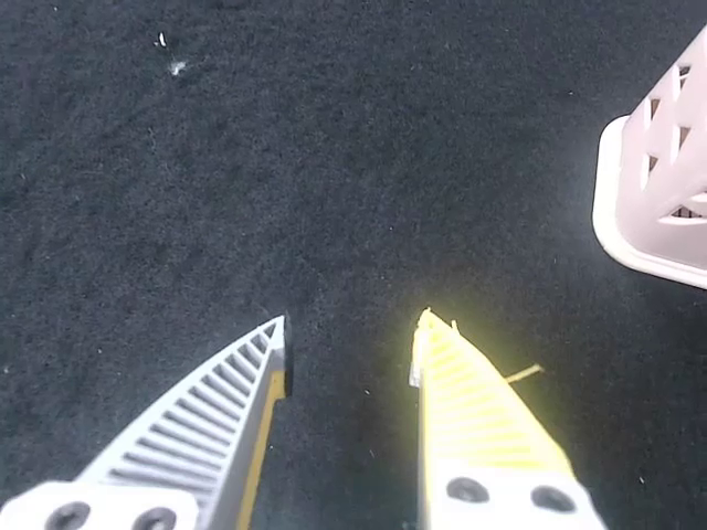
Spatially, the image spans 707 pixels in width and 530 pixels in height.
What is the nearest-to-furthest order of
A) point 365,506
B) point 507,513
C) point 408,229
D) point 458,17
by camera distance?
point 507,513 → point 365,506 → point 408,229 → point 458,17

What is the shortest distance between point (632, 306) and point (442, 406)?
143mm

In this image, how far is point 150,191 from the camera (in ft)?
0.665

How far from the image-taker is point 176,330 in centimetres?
18.4

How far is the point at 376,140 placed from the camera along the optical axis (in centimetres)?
22.2

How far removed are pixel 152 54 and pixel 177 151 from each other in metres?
0.053

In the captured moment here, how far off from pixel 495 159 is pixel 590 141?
4.8 cm

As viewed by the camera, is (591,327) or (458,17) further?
(458,17)

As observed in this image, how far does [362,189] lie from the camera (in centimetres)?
21.3

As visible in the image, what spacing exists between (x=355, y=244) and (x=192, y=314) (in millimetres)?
68

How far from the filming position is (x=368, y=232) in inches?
8.10

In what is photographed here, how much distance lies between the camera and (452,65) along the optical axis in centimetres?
24.1

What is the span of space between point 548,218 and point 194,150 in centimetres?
15.4

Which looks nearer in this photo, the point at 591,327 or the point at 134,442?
the point at 134,442

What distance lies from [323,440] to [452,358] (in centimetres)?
7.9

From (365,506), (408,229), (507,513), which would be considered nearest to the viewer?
(507,513)

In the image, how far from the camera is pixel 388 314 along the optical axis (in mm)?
194

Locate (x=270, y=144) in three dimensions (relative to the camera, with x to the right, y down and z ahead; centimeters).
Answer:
(-3.6, -5.1, 21.6)

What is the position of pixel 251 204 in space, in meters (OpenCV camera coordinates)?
(-0.042, -0.024, 0.205)

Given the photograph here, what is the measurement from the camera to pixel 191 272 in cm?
19.2

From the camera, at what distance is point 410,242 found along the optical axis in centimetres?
20.6

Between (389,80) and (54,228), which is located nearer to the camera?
(54,228)

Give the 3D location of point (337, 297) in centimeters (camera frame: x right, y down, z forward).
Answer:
(-0.6, 1.4, 19.4)
